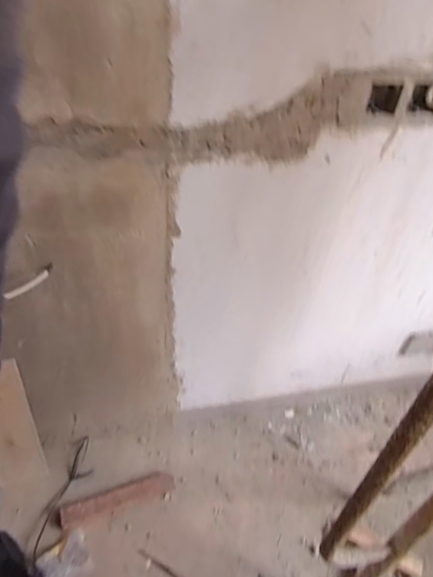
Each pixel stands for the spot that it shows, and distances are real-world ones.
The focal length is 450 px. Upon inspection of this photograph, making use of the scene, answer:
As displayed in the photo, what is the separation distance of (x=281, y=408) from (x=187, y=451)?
37.2cm

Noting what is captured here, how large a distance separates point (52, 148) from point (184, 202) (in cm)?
27.7

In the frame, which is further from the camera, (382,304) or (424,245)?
(382,304)

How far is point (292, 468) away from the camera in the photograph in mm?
1461

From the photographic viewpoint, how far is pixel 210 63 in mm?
768

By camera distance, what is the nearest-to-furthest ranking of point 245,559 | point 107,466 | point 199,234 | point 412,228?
point 199,234
point 412,228
point 245,559
point 107,466

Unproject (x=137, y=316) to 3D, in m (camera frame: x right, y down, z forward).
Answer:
(-0.205, 0.072, 1.150)

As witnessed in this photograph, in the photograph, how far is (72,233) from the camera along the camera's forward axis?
944 millimetres

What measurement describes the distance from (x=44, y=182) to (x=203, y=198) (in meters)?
0.318

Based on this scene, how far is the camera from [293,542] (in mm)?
1293

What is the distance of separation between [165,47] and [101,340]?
2.455ft

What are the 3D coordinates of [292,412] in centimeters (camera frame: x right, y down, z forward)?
(27.2, 44.6, 160.4)

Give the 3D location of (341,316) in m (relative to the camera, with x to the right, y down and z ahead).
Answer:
(0.377, 0.085, 1.348)

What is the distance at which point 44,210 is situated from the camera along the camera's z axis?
2.892 feet

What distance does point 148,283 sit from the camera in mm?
1080

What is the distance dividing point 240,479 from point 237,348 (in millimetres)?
436

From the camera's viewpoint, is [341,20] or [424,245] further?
[424,245]

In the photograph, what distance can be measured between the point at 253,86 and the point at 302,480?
1.183 m

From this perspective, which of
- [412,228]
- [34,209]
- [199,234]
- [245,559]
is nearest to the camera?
[34,209]

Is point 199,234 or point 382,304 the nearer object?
point 199,234

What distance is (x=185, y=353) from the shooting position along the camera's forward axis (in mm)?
1282

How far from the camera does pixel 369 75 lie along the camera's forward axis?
2.772 feet

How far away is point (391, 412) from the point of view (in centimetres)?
161.5
